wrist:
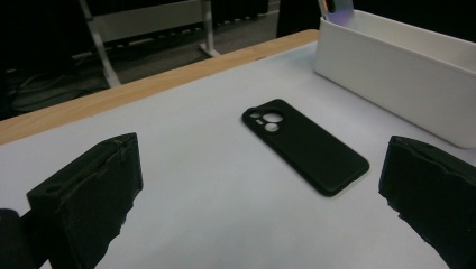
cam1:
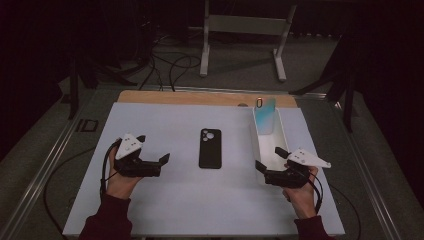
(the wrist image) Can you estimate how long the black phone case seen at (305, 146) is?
155 mm
